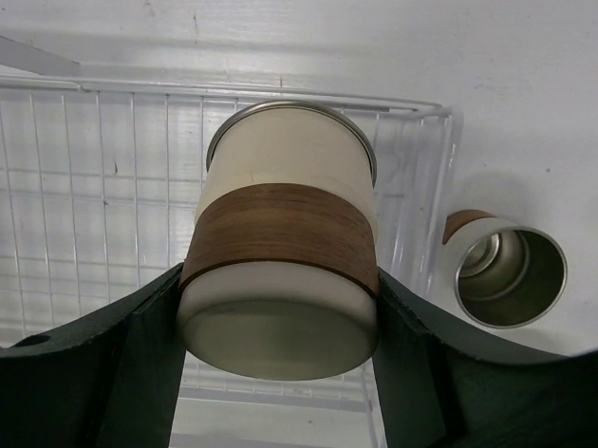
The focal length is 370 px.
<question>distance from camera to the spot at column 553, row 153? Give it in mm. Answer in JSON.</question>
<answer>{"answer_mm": 319}</answer>
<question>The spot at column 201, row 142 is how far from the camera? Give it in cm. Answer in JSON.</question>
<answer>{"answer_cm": 33}</answer>
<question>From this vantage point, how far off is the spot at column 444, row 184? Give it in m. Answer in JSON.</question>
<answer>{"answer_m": 0.33}</answer>
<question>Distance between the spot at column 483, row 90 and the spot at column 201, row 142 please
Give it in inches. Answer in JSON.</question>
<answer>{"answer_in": 10}</answer>
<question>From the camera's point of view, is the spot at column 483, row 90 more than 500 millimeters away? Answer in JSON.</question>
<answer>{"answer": false}</answer>
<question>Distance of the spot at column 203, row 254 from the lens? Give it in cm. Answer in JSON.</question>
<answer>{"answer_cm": 11}</answer>
